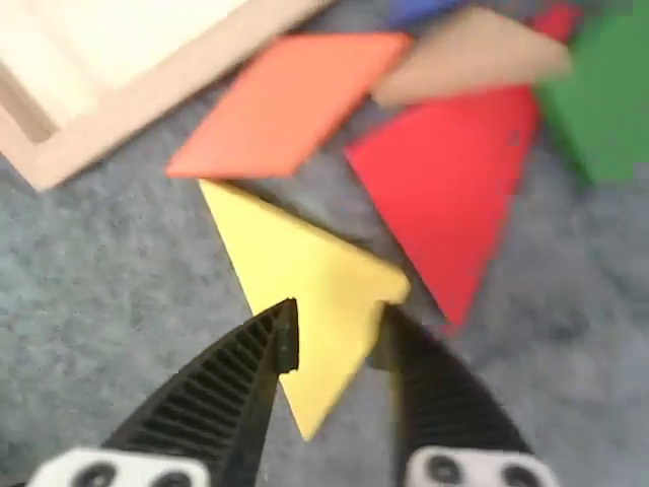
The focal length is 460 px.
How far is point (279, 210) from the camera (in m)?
0.135
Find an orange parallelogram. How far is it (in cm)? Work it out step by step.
Pixel: (289, 101)
Edges: (248, 68), (324, 139)
Size in pixels = sqrt((324 - 248)^2 + (139 - 68)^2) = 104 px
Real size ≈ 2.7 cm
Distance = focal length * real size / size in pixels = 460 * 2.7 / 104 = 11.9 cm
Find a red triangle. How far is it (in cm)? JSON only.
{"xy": [455, 182], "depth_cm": 13.2}
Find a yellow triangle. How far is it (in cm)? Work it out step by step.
Pixel: (314, 268)
Edges: (252, 310), (380, 258)
Size in pixels = sqrt((380 - 252)^2 + (310 - 258)^2) = 138 px
Real size ≈ 4.2 cm
Distance = focal length * real size / size in pixels = 460 * 4.2 / 138 = 14.0 cm
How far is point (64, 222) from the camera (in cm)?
13.8
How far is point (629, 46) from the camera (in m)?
0.115
